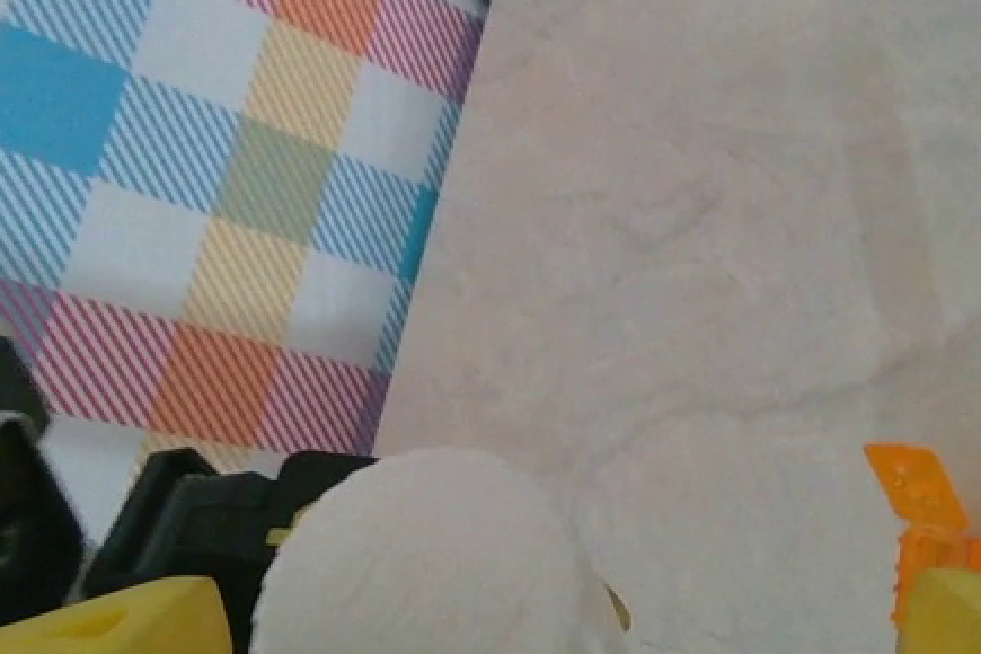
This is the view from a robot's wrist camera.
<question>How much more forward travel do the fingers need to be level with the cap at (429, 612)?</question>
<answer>0.3 inches</answer>
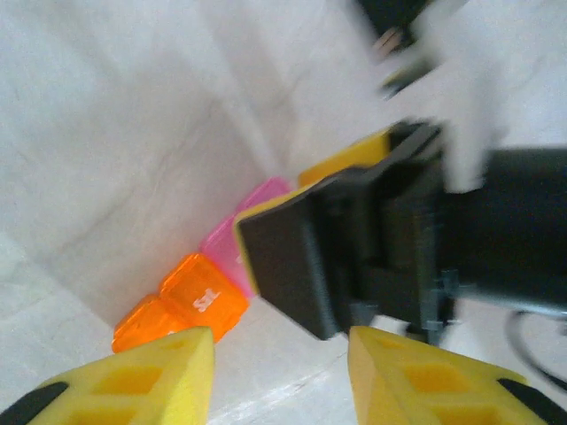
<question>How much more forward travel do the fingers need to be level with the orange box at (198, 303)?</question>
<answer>2.4 inches</answer>
